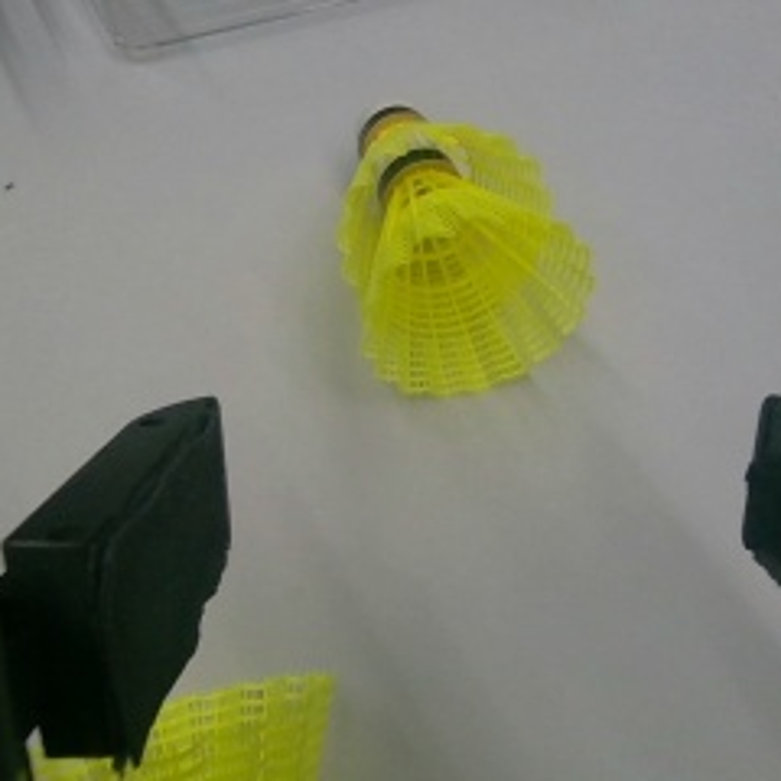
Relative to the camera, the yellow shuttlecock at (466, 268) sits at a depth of two hundred seventeen millimetres.
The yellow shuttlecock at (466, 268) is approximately fifty-nine millimetres in width.
